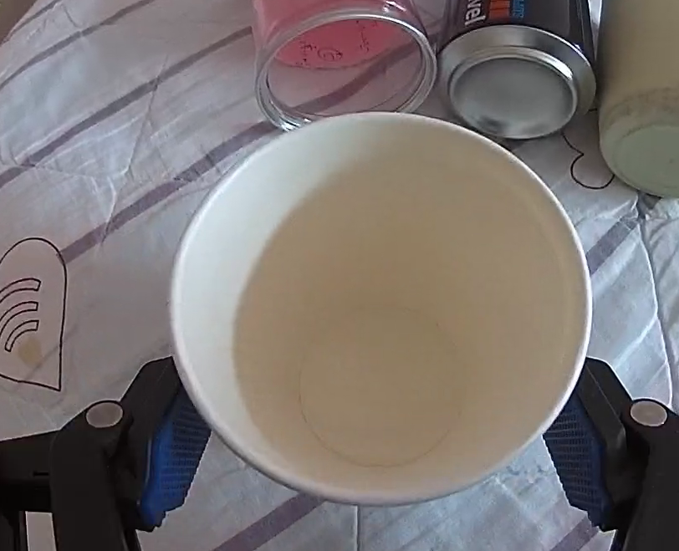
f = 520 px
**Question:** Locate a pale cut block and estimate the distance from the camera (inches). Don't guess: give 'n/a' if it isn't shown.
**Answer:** n/a

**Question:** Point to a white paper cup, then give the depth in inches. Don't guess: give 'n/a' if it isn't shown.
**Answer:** [380, 305], 5.3 inches

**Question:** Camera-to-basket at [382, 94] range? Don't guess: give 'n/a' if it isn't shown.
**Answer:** n/a

